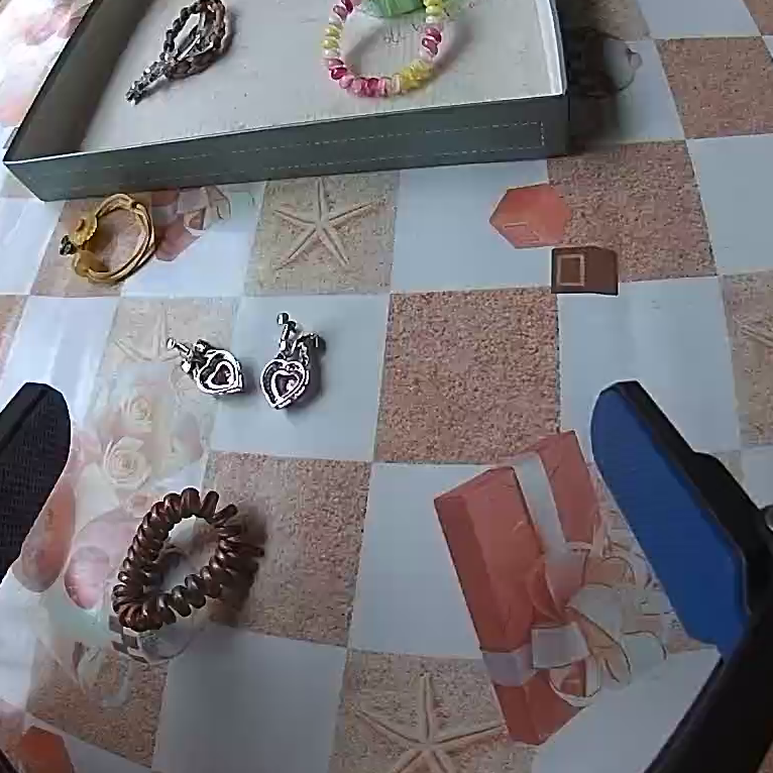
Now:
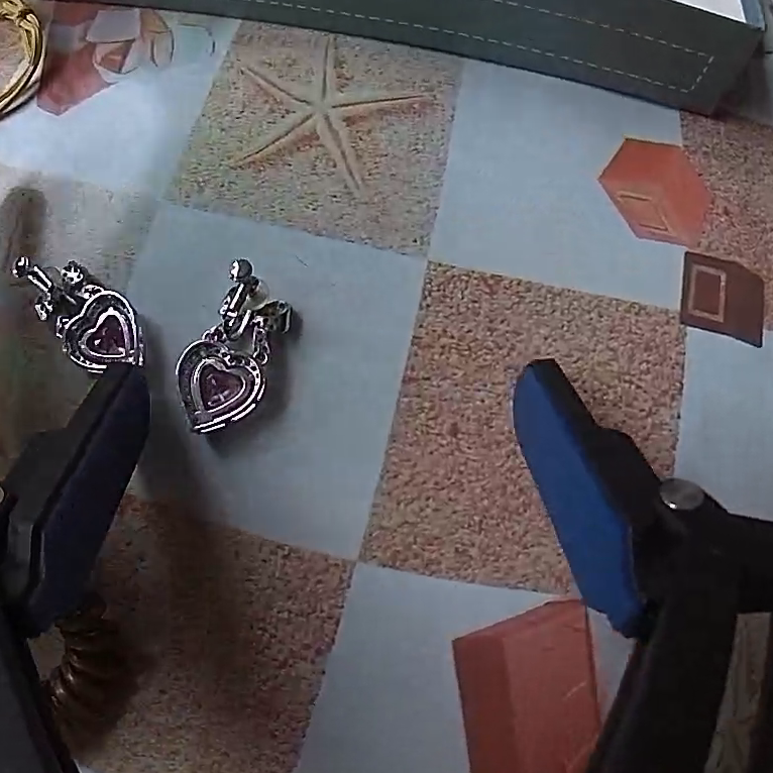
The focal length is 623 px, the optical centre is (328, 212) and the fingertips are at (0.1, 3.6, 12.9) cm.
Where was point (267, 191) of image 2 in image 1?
[297, 277]
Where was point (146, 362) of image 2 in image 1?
[245, 383]
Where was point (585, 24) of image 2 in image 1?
[464, 131]
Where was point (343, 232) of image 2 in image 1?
[341, 290]
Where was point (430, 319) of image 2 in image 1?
[395, 325]
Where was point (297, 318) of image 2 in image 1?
[322, 340]
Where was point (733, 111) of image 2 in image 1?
[588, 144]
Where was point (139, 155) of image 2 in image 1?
[222, 275]
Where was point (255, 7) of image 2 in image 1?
[273, 172]
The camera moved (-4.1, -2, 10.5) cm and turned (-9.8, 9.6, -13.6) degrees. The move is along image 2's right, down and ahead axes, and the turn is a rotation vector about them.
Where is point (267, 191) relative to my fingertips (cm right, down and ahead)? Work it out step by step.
Match in image 1: (297, 277)
Lens distortion: small
With the camera's turn undone = (297, 277) rotated by (9.8, -9.6, 13.6) degrees = (189, 149)
Parallax in x = 189 - 267 = -78 px
Pixels from centre = 189 - 328 = -139 px
Depth = (focal length × move right - pixels from centre × move ahead) / parallax = (623 × (-4.1) - (-139) × 10.5) / (-78) = (-2554.3 - (-1459.5)) / (-78) = -1094.8 / (-78) = 14.0 cm
Right of the camera = (x - centre x) × depth / focal length = (267 - 328) × 14.0 / 623 = -1.4 cm
Down from the camera = (y - centre y) × depth / focal length = (191 - 212) × 14.0 / 623 = -0.5 cm
From the fingertips = (right, down, depth) - fingertips = (-1.4, -0.5, 14.0) - (0.1, 3.6, 12.9) = (-1.5, -4.1, 1.1) cm
Between the fingers? no
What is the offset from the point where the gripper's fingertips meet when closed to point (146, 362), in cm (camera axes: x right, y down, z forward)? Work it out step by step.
Match in image 1: (245, 383)
Lens distortion: small
With the camera's turn undone = (245, 383) rotated by (9.8, -9.6, 13.6) degrees = (114, 241)
Parallax in y = 241 - 362 = -121 px
Pixels from centre = 241 - 212 = 29 px
Depth = (focal length × move down - pixels from centre × move ahead) / parallax = (623 × (-2) - 29 × 10.5) / (-121) = (-1246 - 304.5) / (-121) = -1550.5 / (-121) = 12.8 cm
Right of the camera ≈ -3.9 cm
Down from the camera ≈ 3.2 cm
From the fingertips = (right, down, depth) - fingertips = (-3.9, 3.2, 12.8) - (0.1, 3.6, 12.9) = (-4.0, -0.4, -0.1) cm
Between the fingers? maybe
